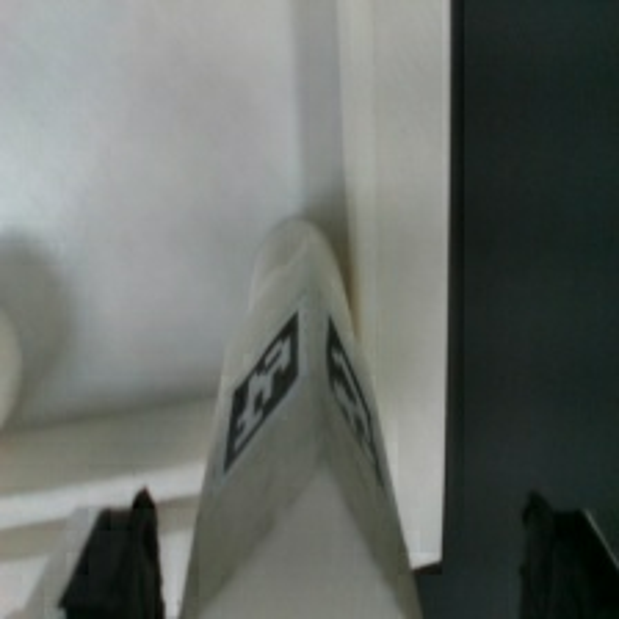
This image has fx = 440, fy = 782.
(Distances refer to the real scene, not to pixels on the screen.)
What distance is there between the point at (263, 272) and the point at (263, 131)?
0.026 meters.
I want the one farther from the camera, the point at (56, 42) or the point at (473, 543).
The point at (473, 543).
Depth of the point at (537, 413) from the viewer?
0.176 meters.
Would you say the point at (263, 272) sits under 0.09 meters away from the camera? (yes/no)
No.
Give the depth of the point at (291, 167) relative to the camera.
0.144 meters.
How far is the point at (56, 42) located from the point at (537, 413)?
0.186 meters.
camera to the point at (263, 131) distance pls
0.141 meters.
